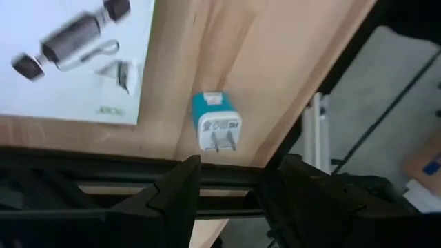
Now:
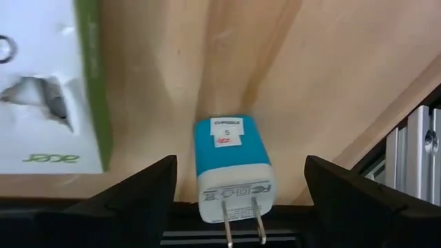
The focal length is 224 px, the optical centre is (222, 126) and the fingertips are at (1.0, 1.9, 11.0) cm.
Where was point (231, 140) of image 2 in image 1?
[216, 102]
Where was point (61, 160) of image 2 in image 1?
[115, 112]
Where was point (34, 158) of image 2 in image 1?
[101, 109]
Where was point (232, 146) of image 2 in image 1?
[217, 104]
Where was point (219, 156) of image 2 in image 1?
[210, 108]
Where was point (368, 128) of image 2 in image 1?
[290, 106]
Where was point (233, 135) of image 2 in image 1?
[217, 100]
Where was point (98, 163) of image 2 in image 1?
[136, 116]
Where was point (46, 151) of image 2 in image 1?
[109, 105]
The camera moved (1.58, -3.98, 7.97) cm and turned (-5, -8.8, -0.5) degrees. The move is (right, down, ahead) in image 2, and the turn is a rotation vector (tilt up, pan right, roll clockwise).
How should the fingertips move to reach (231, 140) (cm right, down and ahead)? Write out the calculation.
Same point in image 1: (216, 102)
Lens distortion: small
Corrected for the turn = (216, 102) rotated by (5, 8.8, 0.5) degrees = (251, 82)
Disparity in y = 82 - 140 = -58 px
Pixels from centre = 82 - 126 = -44 px
Depth = (focal length · move down - pixels from centre · move ahead) / disparity = (224 · (-3.98) - (-44) · 7.97) / (-58) = (-891.52 - (-350.68)) / (-58) = -540.84 / (-58) = 9.3 cm
Right of the camera = (x - centre x) · depth / focal length = (231 - 222) · 9.3 / 224 = 0.4 cm
Down from the camera = (y - centre y) · depth / focal length = (140 - 126) · 9.3 / 224 = 0.6 cm
From the fingertips = (right, down, depth) - fingertips = (0.4, 0.6, 9.3) - (1.0, 1.9, 11.0) = (-0.6, -1.3, -1.7) cm
Between the fingers? maybe
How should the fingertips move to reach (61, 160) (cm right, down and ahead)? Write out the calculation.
Same point in image 1: (115, 112)
Lens distortion: small
Corrected for the turn = (115, 112) rotated by (5, 8.8, 0.5) degrees = (154, 93)
Disparity in x = 154 - 61 = 93 px
Pixels from centre = 154 - 222 = -68 px
Depth = (focal length · move right - pixels from centre · move ahead) / disparity = (224 · 1.58 - (-68) · 7.97) / 93 = (353.92 - (-541.96)) / 93 = 895.88 / 93 = 9.6 cm
Right of the camera = (x - centre x) · depth / focal length = (61 - 222) · 9.6 / 224 = -6.9 cm
Down from the camera = (y - centre y) · depth / focal length = (160 - 126) · 9.6 / 224 = 1.5 cm
From the fingertips = (right, down, depth) - fingertips = (-6.9, 1.5, 9.6) - (1.0, 1.9, 11.0) = (-7.9, -0.4, -1.4) cm
Between the fingers? no
